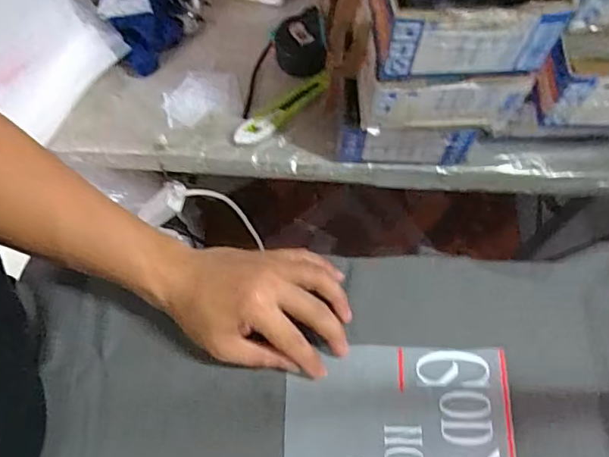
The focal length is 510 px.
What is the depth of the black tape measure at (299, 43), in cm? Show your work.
Edges: (305, 8), (305, 79)
Real size ≈ 9.2 cm
Apparent size = 79 - 8 = 71 px
Distance = focal length · real size / apparent size = 510 · 9.2 / 71 = 66.1 cm
